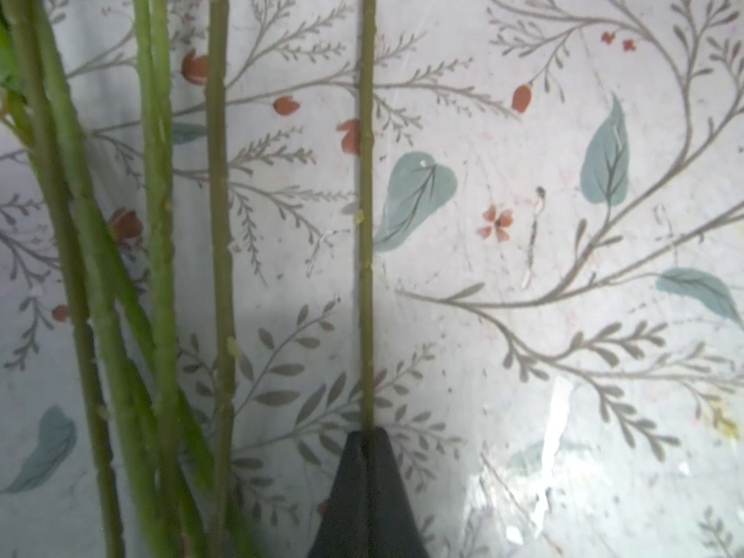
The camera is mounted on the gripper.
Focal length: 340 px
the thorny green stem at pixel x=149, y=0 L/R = left
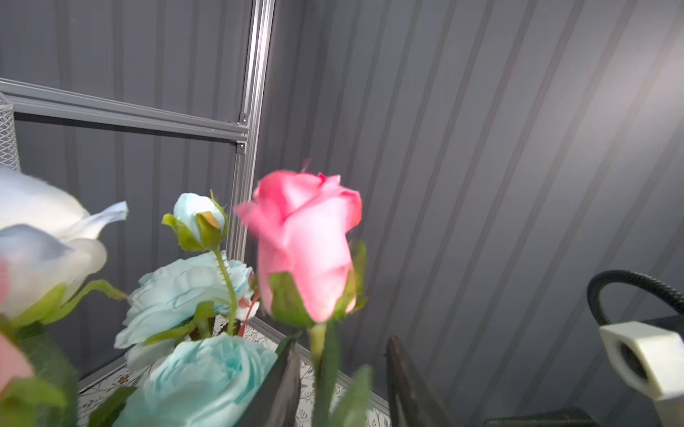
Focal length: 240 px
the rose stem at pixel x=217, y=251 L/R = left
